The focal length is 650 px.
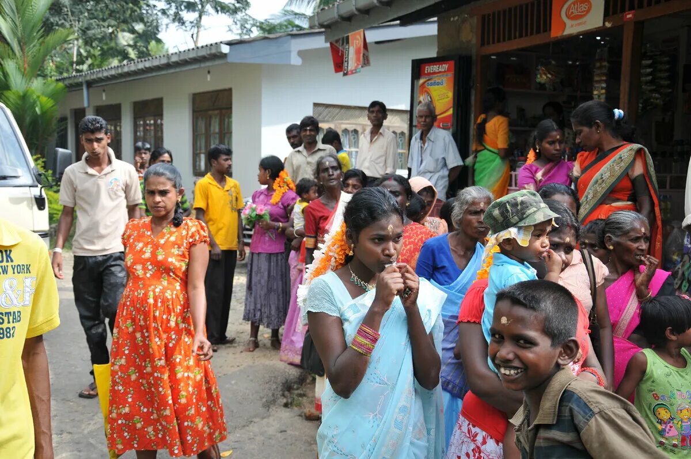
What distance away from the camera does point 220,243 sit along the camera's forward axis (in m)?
7.02

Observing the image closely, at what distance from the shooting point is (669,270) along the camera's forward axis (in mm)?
5250

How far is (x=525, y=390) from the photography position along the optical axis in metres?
2.00

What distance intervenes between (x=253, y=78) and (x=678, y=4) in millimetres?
9048

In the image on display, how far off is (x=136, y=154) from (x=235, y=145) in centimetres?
420

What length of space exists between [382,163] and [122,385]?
528 centimetres

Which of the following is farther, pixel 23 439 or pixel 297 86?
pixel 297 86

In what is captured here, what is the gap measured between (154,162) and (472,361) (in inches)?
263

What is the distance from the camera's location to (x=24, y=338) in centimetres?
219

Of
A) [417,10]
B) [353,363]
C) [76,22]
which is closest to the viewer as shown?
[353,363]

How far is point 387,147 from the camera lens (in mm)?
8406

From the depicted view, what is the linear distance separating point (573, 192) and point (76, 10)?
24.8 m

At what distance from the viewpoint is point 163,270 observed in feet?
12.7

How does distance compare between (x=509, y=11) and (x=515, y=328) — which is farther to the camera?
(x=509, y=11)

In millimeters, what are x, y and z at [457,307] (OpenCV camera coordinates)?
(536, 375, 3129)

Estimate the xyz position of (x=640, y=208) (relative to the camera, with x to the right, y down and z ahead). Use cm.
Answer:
(198, -14, 438)

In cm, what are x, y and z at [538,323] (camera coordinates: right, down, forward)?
(58, 28, 196)

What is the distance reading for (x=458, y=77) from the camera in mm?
7492

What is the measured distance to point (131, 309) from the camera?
3859 millimetres

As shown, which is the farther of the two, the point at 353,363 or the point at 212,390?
the point at 212,390

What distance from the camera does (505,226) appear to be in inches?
102

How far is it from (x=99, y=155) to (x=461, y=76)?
4102mm

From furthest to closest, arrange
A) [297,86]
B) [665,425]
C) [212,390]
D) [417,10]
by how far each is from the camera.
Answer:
[297,86], [417,10], [212,390], [665,425]
